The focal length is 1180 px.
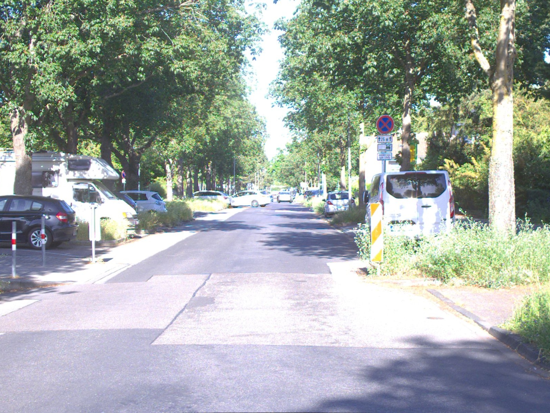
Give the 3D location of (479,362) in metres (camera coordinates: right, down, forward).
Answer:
(1.87, 1.42, 10.79)

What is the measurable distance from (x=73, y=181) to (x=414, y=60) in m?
11.7

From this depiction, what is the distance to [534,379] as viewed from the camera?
10.1 metres

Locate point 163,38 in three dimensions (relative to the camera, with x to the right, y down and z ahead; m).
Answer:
(-3.24, -4.85, 34.15)

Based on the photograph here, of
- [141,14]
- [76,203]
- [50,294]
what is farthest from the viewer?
[141,14]

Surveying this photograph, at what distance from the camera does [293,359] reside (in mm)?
10911

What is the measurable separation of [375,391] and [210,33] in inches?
1115

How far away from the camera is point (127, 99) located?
47219 millimetres

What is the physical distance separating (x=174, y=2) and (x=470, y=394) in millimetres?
31109

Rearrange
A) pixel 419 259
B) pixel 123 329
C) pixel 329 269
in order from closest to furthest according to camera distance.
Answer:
pixel 123 329 < pixel 419 259 < pixel 329 269

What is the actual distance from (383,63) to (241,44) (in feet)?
14.1

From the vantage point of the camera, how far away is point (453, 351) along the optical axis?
11584 millimetres

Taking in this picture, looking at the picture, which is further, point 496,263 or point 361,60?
point 361,60

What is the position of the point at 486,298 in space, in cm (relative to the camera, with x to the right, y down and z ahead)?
(304, 132, 1698)

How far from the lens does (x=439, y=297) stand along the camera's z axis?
17.5m

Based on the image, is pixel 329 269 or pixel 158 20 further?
pixel 158 20

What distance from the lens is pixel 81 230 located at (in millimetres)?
31691

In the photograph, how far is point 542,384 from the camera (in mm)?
9651

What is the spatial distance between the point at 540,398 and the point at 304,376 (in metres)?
1.97

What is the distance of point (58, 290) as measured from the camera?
62.4 ft

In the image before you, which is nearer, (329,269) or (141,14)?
(329,269)

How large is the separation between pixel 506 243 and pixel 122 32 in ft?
51.9

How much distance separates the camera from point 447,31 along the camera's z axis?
3344cm
